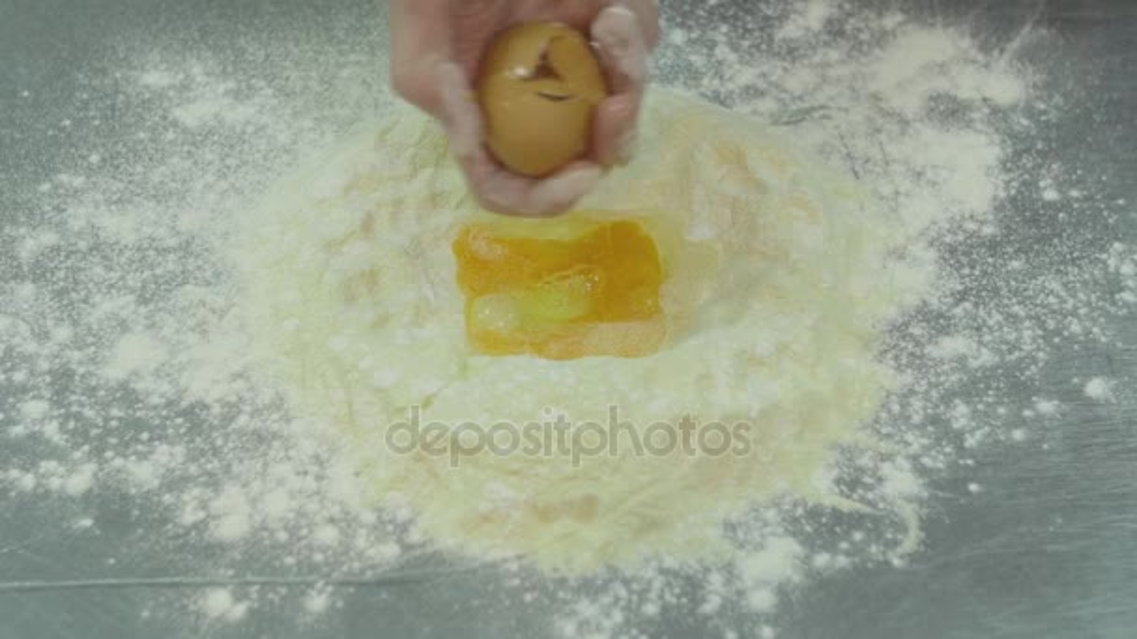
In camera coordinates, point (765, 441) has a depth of 600 millimetres.
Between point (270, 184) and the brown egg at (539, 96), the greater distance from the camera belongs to point (270, 184).
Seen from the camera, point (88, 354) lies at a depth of 639 millimetres.
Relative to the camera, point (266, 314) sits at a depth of 645 millimetres.
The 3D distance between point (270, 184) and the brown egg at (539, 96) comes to 147 millimetres.
